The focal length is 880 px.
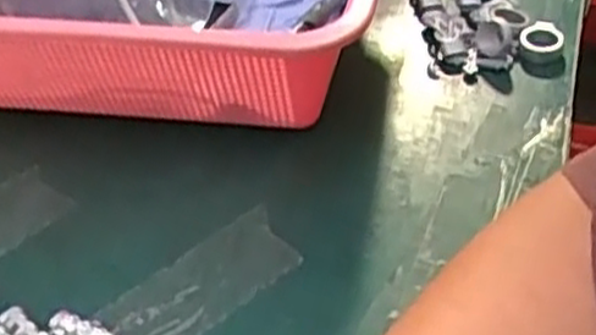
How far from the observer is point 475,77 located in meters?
0.51

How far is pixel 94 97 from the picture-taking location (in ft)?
1.56

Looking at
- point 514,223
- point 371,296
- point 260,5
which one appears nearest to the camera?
point 514,223

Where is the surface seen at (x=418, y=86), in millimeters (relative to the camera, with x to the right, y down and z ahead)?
(69, -47, 502)

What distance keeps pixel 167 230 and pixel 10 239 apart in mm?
77

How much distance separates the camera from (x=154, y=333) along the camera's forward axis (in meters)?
0.39

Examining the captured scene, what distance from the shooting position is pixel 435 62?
51.4cm

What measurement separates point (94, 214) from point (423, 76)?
200mm

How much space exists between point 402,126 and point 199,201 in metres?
0.12

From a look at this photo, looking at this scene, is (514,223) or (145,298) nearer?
(514,223)

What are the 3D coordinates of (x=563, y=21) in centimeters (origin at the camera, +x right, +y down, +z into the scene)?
(16.6, -9.1, 54.1)

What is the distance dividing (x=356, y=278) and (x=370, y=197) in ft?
0.18

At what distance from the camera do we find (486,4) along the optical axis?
0.54 metres

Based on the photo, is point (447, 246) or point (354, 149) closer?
point (447, 246)

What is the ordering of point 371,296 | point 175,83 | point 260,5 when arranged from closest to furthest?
point 371,296, point 175,83, point 260,5

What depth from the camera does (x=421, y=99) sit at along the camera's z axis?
0.49 meters

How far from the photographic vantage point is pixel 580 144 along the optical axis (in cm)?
126.7

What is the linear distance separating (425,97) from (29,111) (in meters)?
0.22

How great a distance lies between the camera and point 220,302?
0.40m

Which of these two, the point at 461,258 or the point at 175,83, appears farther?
the point at 175,83

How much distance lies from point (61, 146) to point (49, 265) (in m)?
0.10

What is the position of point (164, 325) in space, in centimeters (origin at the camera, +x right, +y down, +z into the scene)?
(-5.8, 6.9, 39.3)

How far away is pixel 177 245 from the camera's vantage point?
0.43 m
